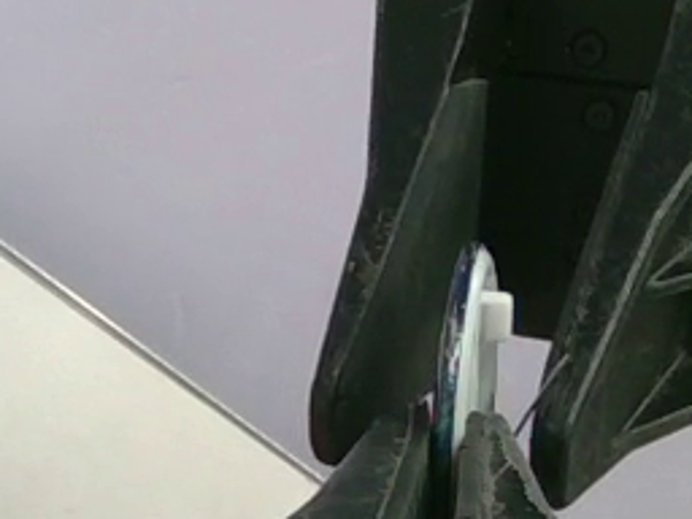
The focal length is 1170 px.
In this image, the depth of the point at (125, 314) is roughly 85.8 cm.
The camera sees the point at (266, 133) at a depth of 80.3 cm.
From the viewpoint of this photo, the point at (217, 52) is 79.2 cm away.
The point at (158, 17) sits 79.0 cm from the camera.
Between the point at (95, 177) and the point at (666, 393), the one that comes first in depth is the point at (666, 393).
